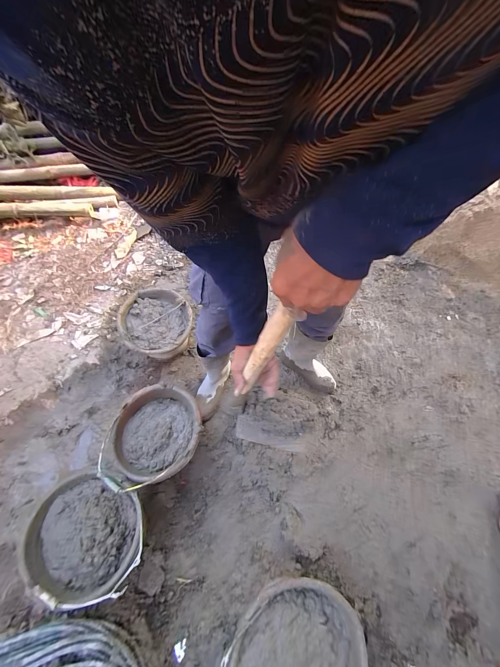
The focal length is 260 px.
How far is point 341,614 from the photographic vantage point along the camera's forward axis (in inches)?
24.12

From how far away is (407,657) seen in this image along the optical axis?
696 mm

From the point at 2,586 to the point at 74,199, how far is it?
5.583 ft

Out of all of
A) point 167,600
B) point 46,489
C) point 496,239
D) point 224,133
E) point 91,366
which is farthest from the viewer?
point 496,239

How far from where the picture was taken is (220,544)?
2.627 ft

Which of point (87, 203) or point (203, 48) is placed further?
point (87, 203)

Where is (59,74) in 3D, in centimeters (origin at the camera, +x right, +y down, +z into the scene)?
(-12.0, -16.3, 16.2)

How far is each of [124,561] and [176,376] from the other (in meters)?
0.598

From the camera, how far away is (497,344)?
3.831ft

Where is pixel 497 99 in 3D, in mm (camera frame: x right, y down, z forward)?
(163, -154, 170)

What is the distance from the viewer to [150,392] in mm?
930

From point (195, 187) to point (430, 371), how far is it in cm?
123.5

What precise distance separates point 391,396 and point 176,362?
924 mm

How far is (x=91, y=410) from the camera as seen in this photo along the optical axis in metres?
1.013

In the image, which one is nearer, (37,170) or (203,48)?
(203,48)

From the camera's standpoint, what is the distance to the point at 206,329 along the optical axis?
68.9cm

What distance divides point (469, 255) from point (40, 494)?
2184 millimetres

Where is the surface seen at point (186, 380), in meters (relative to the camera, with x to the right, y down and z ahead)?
(-0.272, 0.201, 1.099)

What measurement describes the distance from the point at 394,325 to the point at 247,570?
1155 millimetres

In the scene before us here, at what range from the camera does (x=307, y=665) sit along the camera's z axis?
1.856 ft

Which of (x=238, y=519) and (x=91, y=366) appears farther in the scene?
(x=91, y=366)

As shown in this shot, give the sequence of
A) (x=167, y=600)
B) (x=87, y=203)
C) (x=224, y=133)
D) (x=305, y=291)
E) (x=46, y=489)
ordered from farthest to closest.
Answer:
(x=87, y=203) → (x=46, y=489) → (x=167, y=600) → (x=305, y=291) → (x=224, y=133)

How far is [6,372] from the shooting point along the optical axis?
105.7 centimetres
